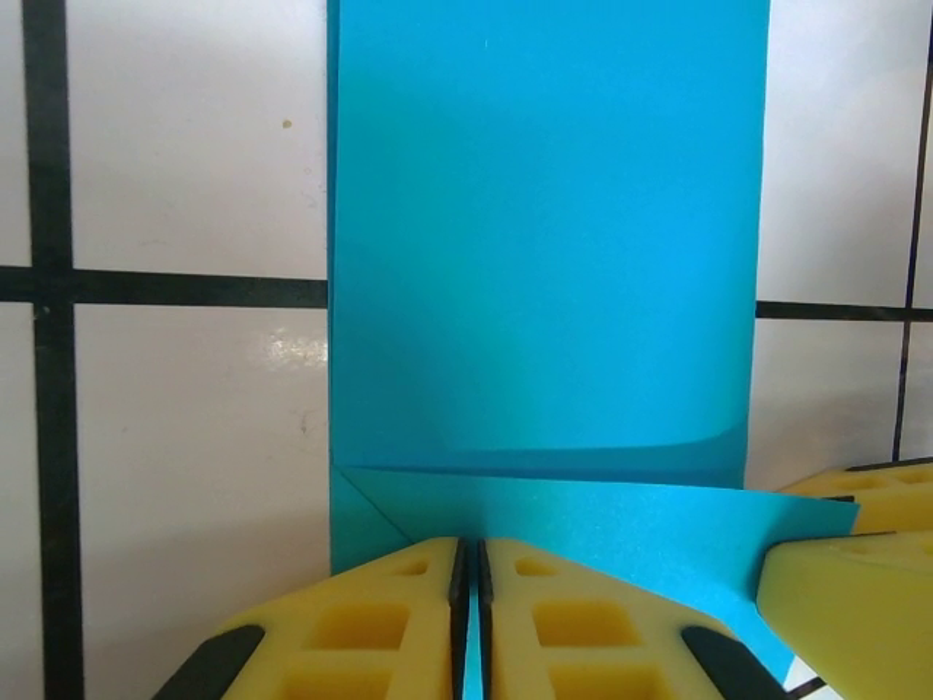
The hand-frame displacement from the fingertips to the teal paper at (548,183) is 1.3 centimetres to the right, 5.5 centimetres up and 3.1 centimetres forward.
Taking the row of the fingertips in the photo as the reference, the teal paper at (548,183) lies above it.
